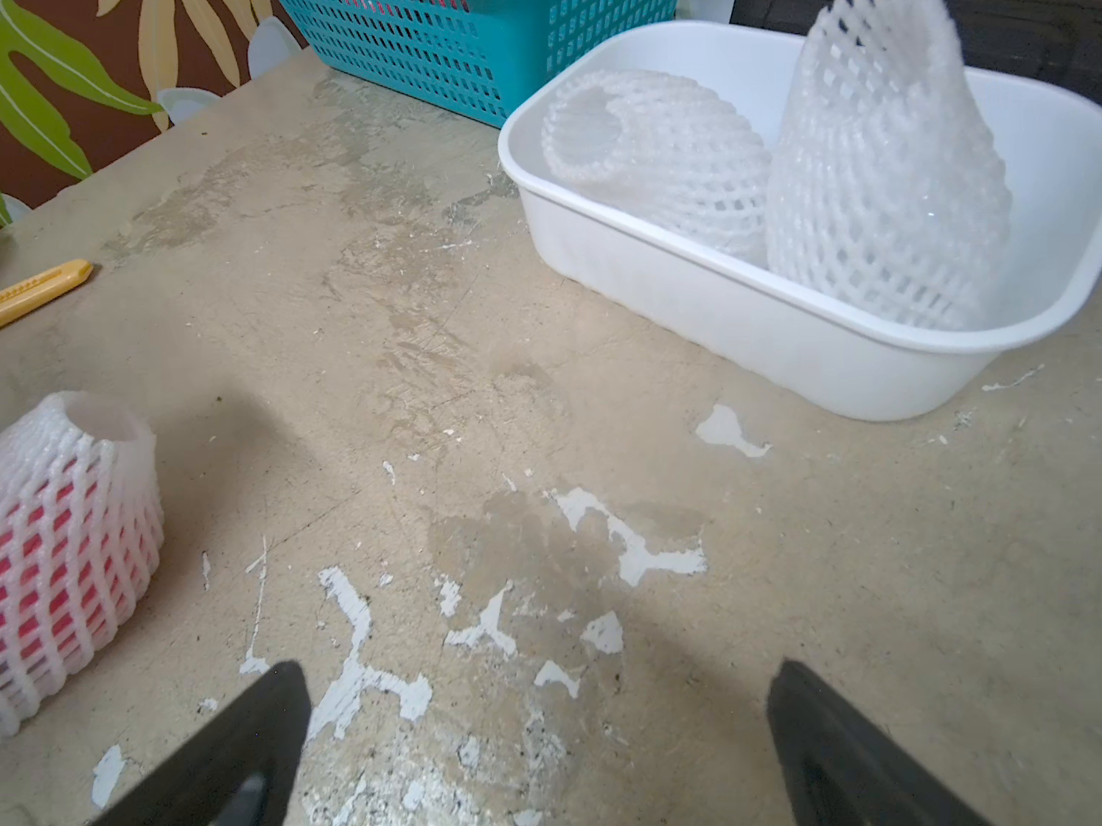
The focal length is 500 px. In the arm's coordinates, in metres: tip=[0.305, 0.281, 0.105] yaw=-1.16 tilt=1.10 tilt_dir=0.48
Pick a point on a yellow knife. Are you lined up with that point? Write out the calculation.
Yellow knife: at (9, 301)
Going straight down, the gripper lands at: (573, 740)
Offset right in the image ≈ -0.373 m
Offset up in the image ≈ 0.236 m
Image right, in the arm's axes = (cos(yaw), sin(yaw)) = (cos(-1.16), sin(-1.16)) = (0.399, -0.917)
Image up, in the arm's axes = (-sin(yaw), cos(yaw)) = (0.917, 0.399)
Move = offset right × image right + offset up × image up = -0.373 × (0.399, -0.917) + 0.236 × (0.917, 0.399) = (0.068, 0.436) m
New position = tip + move = (0.305, 0.281) + (0.068, 0.436) = (0.373, 0.717) m
Distance to move = √(0.068² + 0.436²) = 0.441 m
Lined up (within 0.02 m)? 0.441 ≥ 0.02, so no
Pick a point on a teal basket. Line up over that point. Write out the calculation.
Teal basket: at (461, 39)
Going straight down, the gripper lands at: (573, 740)
Offset right in the image ≈ -0.052 m
Offset up in the image ≈ 0.353 m
Image right, in the arm's axes = (cos(yaw), sin(yaw)) = (cos(-1.16), sin(-1.16)) = (0.399, -0.917)
Image up, in the arm's axes = (-sin(yaw), cos(yaw)) = (0.917, 0.399)
Move = offset right × image right + offset up × image up = -0.052 × (0.399, -0.917) + 0.353 × (0.917, 0.399) = (0.303, 0.189) m
New position = tip + move = (0.305, 0.281) + (0.303, 0.189) = (0.608, 0.470) m
Distance to move = √(0.303² + 0.189²) = 0.357 m
Lined up before the move (within 0.02 m)? 0.357 ≥ 0.02, so no
